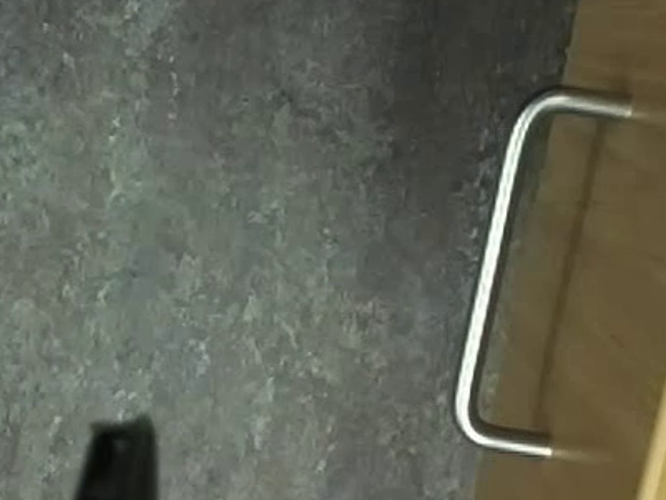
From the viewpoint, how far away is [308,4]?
1088 millimetres

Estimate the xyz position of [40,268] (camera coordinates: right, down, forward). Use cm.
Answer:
(-27.1, 1.7, 111.3)

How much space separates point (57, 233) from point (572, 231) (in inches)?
31.38

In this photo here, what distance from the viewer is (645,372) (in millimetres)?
307

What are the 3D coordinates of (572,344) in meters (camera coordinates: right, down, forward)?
(0.070, 0.028, 0.364)

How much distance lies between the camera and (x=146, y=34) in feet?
3.552

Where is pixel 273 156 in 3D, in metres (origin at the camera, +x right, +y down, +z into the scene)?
(-0.056, -0.084, 1.110)

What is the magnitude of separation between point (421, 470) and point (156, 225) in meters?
0.345

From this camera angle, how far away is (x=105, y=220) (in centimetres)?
110.9

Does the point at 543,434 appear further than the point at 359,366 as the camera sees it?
No

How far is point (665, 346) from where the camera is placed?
0.971 feet

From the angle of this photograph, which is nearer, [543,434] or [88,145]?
[543,434]

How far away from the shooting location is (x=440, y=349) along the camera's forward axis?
1153mm

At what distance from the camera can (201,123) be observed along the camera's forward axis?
110.1cm

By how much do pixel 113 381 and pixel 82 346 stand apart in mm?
45

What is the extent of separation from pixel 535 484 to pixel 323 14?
77.2 centimetres

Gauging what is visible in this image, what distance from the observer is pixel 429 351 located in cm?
115.2

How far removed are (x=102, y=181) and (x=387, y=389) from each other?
13.01 inches

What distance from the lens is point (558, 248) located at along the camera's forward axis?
15.34 inches

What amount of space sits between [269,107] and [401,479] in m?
0.376
